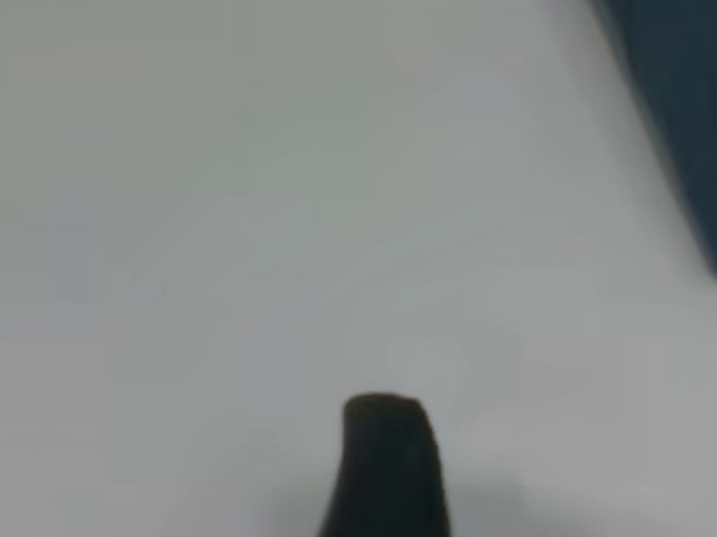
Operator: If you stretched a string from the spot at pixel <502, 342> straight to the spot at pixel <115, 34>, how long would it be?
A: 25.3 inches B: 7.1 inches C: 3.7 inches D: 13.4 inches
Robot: B: 7.1 inches
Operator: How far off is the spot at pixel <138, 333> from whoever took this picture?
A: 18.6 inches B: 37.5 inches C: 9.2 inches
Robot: A: 18.6 inches
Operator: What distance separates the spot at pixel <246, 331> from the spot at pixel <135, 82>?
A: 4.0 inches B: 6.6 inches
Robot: A: 4.0 inches
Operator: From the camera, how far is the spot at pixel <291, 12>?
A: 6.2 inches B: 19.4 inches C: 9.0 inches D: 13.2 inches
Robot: B: 19.4 inches
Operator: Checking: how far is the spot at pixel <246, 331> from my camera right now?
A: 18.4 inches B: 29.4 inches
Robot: A: 18.4 inches
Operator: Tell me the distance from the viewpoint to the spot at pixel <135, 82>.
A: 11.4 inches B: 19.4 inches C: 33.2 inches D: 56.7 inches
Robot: B: 19.4 inches
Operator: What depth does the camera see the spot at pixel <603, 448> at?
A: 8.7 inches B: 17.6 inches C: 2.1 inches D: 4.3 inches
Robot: B: 17.6 inches
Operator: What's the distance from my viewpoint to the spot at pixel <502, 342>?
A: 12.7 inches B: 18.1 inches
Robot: B: 18.1 inches
